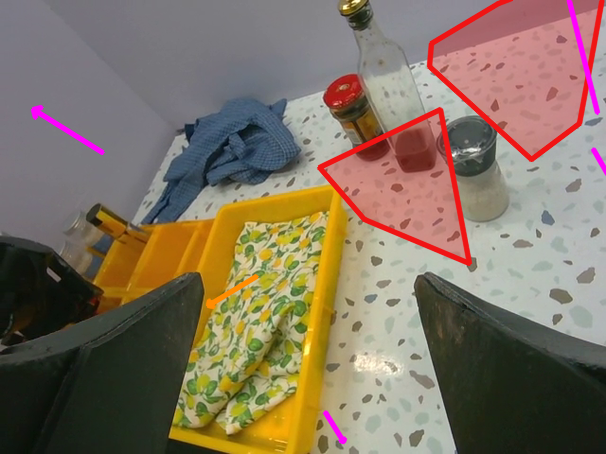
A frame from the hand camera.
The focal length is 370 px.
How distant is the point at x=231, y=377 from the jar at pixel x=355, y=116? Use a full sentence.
The segment joining the jar at pixel x=355, y=116 and the point at x=231, y=377 has a length of 41.1 centimetres.

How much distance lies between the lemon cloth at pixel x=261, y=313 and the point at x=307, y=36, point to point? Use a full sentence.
A straight line from the lemon cloth at pixel x=261, y=313 to the point at x=307, y=36 would be 57.3 centimetres long.

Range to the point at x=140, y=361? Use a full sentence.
From the viewpoint of this photo, the point at x=140, y=361 is 9.8 centimetres away.

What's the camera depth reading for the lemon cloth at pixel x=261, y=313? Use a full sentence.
The lemon cloth at pixel x=261, y=313 appears at a camera distance of 51.0 centimetres.

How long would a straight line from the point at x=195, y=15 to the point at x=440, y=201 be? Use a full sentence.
A string stretched from the point at x=195, y=15 to the point at x=440, y=201 would measure 64.2 centimetres.

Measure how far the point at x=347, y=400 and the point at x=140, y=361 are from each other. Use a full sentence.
distance from the point at x=347, y=400 to the point at x=140, y=361 is roughly 40.0 centimetres

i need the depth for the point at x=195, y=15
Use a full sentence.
The estimated depth of the point at x=195, y=15 from the camera is 77.3 centimetres.

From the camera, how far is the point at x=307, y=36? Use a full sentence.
The point at x=307, y=36 lies at roughly 75.8 centimetres from the camera.

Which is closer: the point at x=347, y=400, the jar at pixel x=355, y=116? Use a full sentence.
Of the point at x=347, y=400 and the jar at pixel x=355, y=116, nearest the camera position is the point at x=347, y=400.

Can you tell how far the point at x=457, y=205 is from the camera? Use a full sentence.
From the viewpoint of this photo, the point at x=457, y=205 is 51.6 centimetres away.

